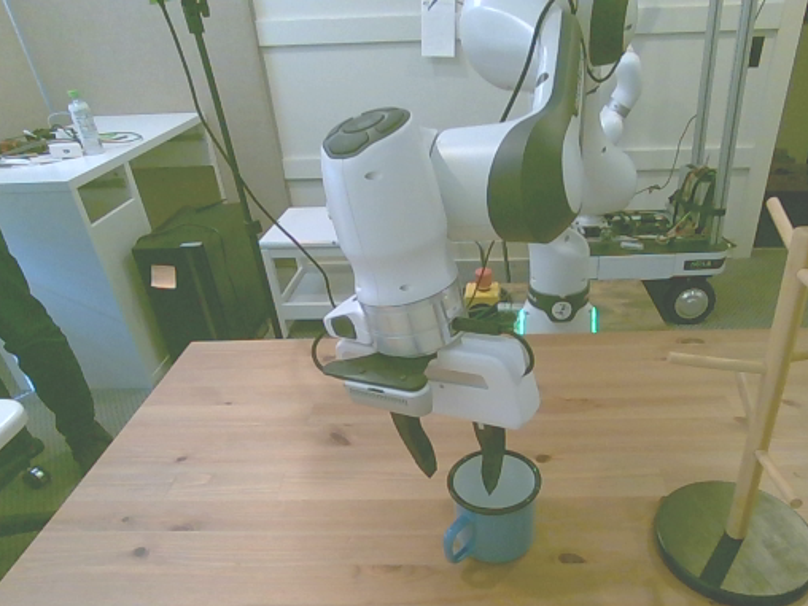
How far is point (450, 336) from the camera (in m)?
0.512
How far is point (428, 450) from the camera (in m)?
0.660
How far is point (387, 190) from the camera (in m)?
0.435
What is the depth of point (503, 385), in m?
0.503
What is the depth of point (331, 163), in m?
0.438
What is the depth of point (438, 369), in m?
0.540
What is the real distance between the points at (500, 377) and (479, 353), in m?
0.026
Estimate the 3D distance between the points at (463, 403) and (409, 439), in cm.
11.5
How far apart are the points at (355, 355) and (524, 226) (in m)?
0.207
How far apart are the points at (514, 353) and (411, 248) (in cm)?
11.7
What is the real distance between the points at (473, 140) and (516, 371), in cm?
18.7
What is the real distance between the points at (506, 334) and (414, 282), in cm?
8.4
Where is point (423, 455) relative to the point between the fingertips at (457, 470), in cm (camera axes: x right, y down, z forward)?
-3.6, -1.3, 1.4
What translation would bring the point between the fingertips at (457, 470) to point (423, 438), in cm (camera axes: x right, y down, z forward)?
-3.5, -3.2, 0.9
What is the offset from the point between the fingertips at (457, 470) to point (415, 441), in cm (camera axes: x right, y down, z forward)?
-4.3, -3.0, -0.2
